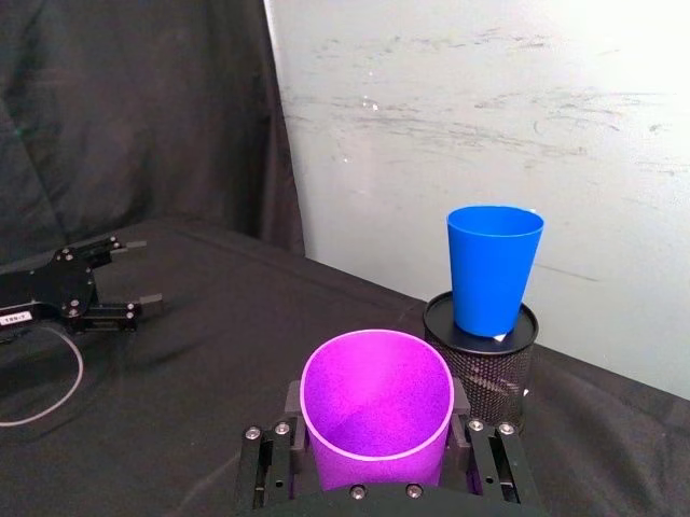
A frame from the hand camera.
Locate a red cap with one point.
Not visible

Tell me which of the spot at (341,501) and the purple cup is more distant from the lens.
purple cup

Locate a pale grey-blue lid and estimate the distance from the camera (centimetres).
Pale grey-blue lid not visible

Depth reading at the blue cup? Answer in centimetres. Round it. Number only.
27

